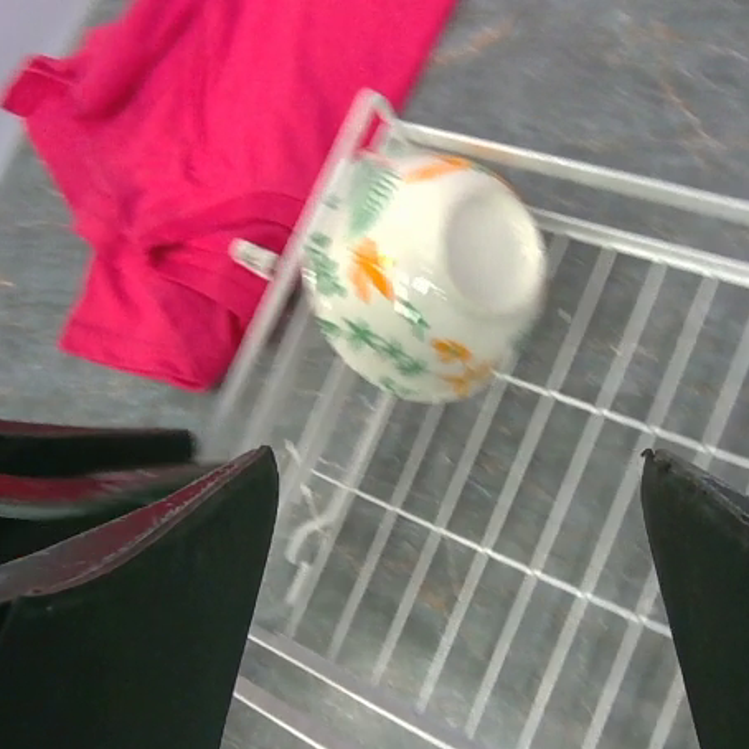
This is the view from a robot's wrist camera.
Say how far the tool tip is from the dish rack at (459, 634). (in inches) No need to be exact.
9 inches
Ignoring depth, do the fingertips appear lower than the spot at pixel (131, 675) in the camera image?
no
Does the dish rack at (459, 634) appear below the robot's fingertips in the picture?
yes
